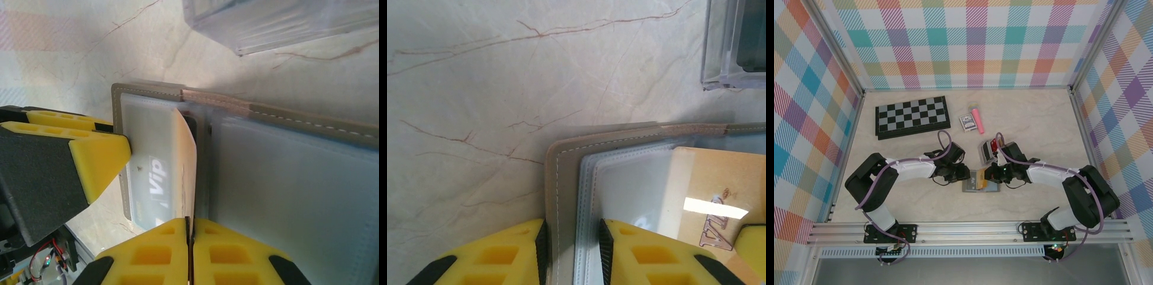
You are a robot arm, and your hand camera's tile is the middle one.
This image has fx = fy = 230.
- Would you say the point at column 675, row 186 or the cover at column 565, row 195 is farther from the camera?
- The point at column 675, row 186
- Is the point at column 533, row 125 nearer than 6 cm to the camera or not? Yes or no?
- No
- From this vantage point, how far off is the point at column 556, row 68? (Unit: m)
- 0.077 m
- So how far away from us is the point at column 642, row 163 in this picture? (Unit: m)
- 0.095 m
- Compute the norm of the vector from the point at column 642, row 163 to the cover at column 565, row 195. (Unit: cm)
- 3.5 cm
